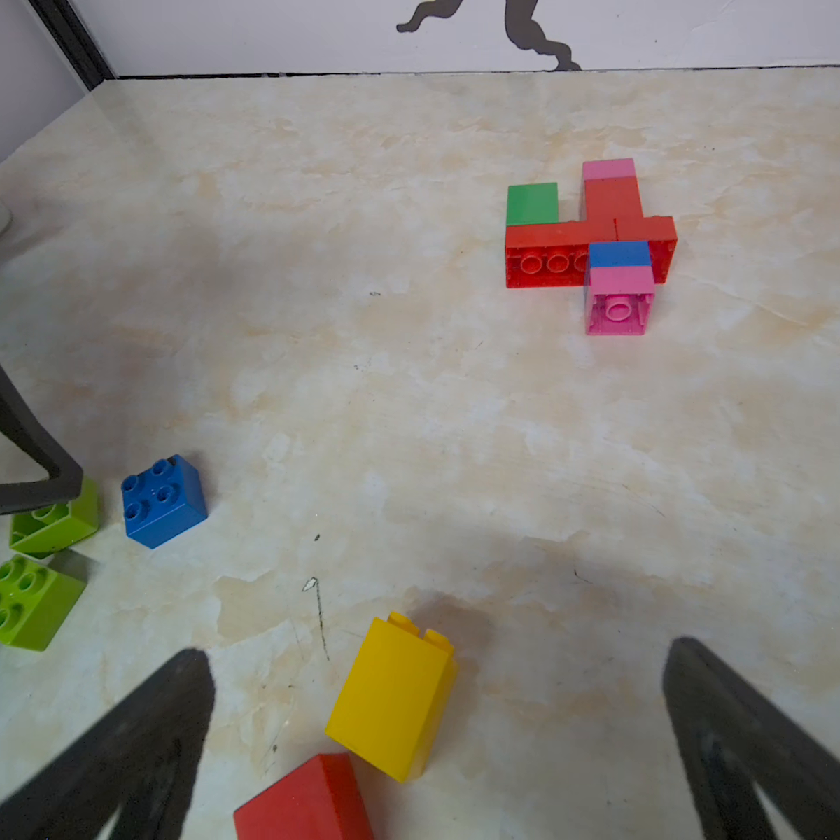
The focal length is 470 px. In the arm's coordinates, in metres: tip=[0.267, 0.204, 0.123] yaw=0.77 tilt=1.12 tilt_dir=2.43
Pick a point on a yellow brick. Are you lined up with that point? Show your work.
Yellow brick: pixel (390, 703)
Going straight down, the gripper lands at: (491, 729)
Gap right in the image ~ -0.032 m
Gap up in the image ~ 0.004 m
Image right, in the arm's axes = (cos(yaw), sin(yaw)) = (cos(0.77), sin(0.77)) = (0.718, 0.696)
Image up, in the arm's axes = (-sin(yaw), cos(yaw)) = (-0.696, 0.718)
Move = gap right * image right + gap up * image up = -0.032 * (0.718, 0.696) + 0.004 * (-0.696, 0.718) = (-0.026, -0.019) m
New position = tip + move = (0.267, 0.204) + (-0.026, -0.019) = (0.241, 0.185) m
Distance to move = sqrt((-0.026)**2 + (-0.019)**2) = 0.032 m
Lined up (within 0.02 m)? 0.032 >= 0.02, so no
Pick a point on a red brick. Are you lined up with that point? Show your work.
Red brick: pixel (304, 800)
Going straight down, the gripper lands at: (491, 729)
Gap right in the image ~ -0.060 m
Gap up in the image ~ -0.021 m
Image right, in the arm's axes = (cos(yaw), sin(yaw)) = (cos(0.77), sin(0.77)) = (0.718, 0.696)
Image up, in the arm's axes = (-sin(yaw), cos(yaw)) = (-0.696, 0.718)
Move = gap right * image right + gap up * image up = -0.060 * (0.718, 0.696) + (-0.021) * (-0.696, 0.718) = (-0.028, -0.057) m
New position = tip + move = (0.267, 0.204) + (-0.028, -0.057) = (0.239, 0.147) m
Distance to move = sqrt((-0.028)**2 + (-0.057)**2) = 0.064 m
Lined up (within 0.02 m)? 0.064 >= 0.02, so no
